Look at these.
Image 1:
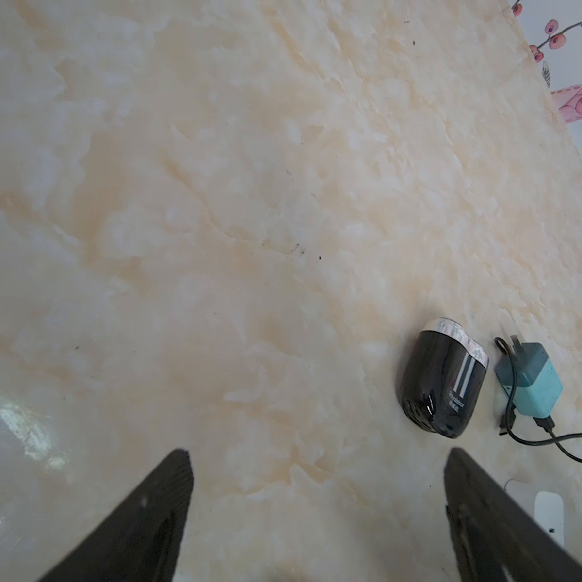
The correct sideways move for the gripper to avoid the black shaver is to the left.
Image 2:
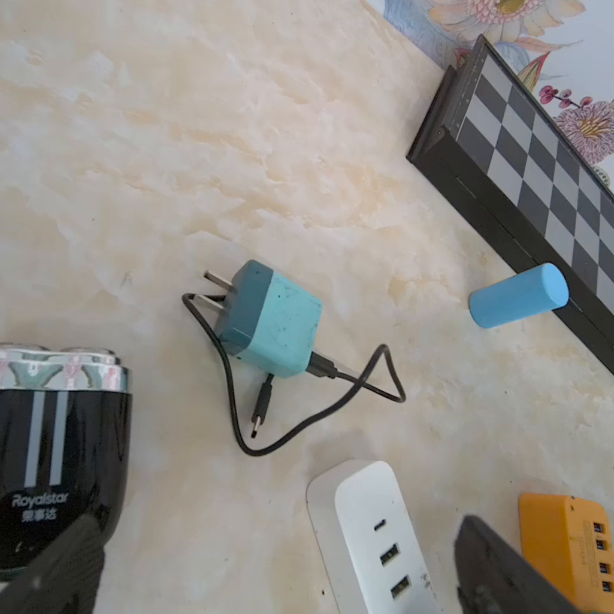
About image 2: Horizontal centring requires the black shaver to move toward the right.
